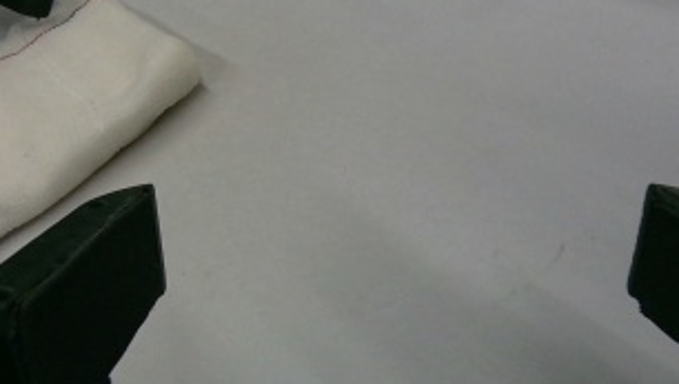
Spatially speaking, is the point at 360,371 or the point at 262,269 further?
the point at 262,269

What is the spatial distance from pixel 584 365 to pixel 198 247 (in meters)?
0.12

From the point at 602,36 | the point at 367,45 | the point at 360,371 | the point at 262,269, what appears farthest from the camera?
the point at 367,45

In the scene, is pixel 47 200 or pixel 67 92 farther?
pixel 67 92

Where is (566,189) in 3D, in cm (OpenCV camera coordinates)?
(7.0, -0.1, 14.7)

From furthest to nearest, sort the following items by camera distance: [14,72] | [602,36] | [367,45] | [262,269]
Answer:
[14,72], [367,45], [602,36], [262,269]

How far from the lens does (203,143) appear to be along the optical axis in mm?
197

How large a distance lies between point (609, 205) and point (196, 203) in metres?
0.14

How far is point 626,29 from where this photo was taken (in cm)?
18.0

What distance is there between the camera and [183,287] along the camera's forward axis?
0.521 ft

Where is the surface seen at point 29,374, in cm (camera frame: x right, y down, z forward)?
(-3.7, 2.2, 5.9)

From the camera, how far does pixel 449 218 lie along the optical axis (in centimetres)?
15.1

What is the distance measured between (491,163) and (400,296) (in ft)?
0.18

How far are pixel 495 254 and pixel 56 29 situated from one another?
0.24 meters

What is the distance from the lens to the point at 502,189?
0.15 metres

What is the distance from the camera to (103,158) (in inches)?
7.69

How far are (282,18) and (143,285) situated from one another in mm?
183

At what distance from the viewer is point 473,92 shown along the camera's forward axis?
0.18 meters

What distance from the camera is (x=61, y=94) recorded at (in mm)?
210

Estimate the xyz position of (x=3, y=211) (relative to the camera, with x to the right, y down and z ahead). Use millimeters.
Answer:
(-125, 7, 180)

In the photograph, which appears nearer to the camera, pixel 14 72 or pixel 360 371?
pixel 360 371

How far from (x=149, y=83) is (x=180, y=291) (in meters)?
0.09

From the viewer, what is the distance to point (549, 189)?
149 millimetres
